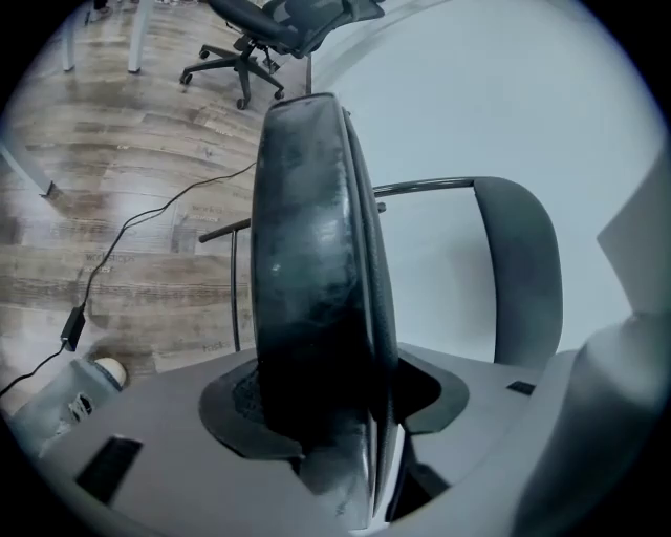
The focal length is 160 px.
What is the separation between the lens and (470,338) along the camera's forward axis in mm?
348

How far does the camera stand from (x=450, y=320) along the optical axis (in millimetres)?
392

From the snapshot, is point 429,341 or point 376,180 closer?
point 429,341

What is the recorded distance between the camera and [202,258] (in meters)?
0.473

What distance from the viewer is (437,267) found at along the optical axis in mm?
422

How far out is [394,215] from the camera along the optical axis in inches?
20.40

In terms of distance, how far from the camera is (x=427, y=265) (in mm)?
445

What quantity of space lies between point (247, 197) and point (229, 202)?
0.092 m

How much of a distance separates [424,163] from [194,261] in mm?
859

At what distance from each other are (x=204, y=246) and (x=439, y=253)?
0.789 meters

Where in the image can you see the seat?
(310, 294)

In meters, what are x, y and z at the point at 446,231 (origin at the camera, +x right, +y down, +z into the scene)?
(0.323, -0.103, 0.403)

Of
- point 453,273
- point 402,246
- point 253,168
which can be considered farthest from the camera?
point 253,168

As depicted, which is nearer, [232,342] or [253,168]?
[232,342]

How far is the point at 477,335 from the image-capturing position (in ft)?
1.100

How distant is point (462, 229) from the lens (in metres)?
0.370

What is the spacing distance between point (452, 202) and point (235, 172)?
842mm

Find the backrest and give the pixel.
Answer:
[519,272]

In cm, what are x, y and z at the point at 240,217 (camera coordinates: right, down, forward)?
(-40.1, -20.6, 59.4)
